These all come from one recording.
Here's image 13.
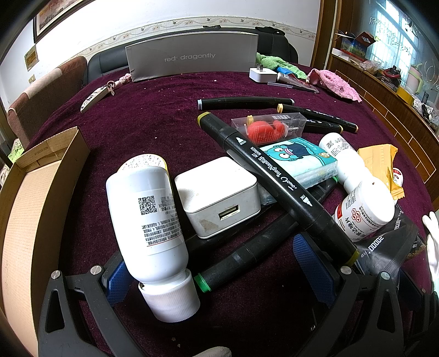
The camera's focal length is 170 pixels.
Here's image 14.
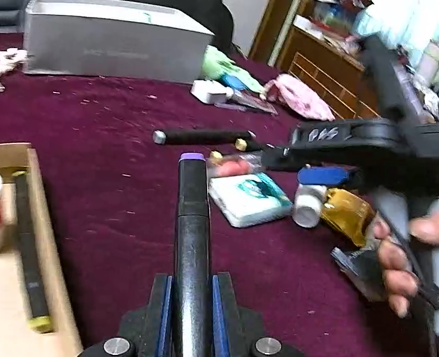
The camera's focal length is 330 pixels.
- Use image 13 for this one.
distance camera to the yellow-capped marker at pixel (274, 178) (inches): 4
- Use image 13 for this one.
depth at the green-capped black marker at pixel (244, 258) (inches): 4
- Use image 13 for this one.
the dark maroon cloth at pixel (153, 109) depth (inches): 9
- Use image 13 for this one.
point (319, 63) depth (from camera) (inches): 40
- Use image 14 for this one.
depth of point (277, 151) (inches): 11
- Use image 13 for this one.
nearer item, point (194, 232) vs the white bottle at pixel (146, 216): white bottle at pixel (146, 216)
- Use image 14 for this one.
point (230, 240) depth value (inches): 12
